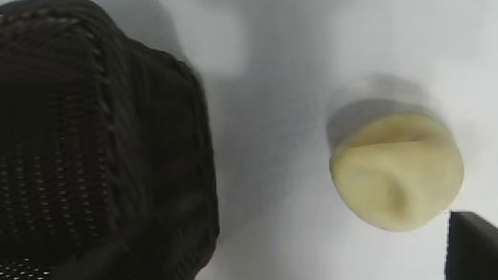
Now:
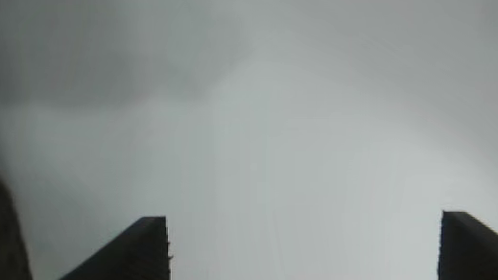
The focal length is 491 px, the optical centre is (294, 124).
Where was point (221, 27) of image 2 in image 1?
out of view
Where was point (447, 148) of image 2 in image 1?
out of view
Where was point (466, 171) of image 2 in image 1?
out of view
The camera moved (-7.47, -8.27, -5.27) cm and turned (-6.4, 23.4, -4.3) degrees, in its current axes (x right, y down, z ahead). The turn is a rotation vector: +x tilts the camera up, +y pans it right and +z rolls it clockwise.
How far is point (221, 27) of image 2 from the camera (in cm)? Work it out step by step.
Match in image 1: out of view, so can't triangulate
Depth by eye ≈ 29.1 cm
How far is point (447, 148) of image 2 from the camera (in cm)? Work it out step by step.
Match in image 1: out of view, so can't triangulate
Depth by eye ≈ 30.5 cm
